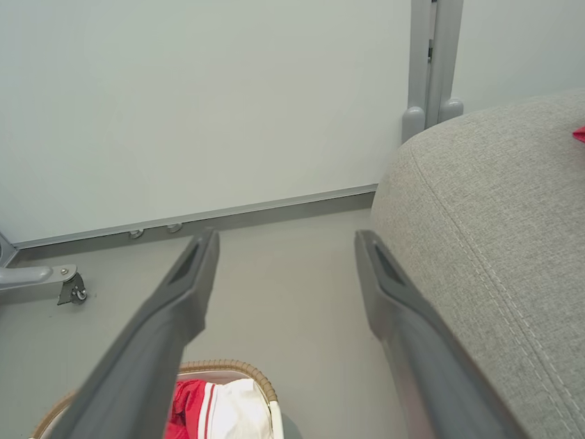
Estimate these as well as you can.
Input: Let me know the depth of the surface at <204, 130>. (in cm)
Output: 62.7 cm
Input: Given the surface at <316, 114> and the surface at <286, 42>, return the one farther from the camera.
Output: the surface at <316, 114>
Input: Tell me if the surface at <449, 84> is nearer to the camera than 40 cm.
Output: no
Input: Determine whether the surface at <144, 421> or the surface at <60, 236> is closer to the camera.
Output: the surface at <144, 421>
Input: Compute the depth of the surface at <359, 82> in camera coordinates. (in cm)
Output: 58.9 cm
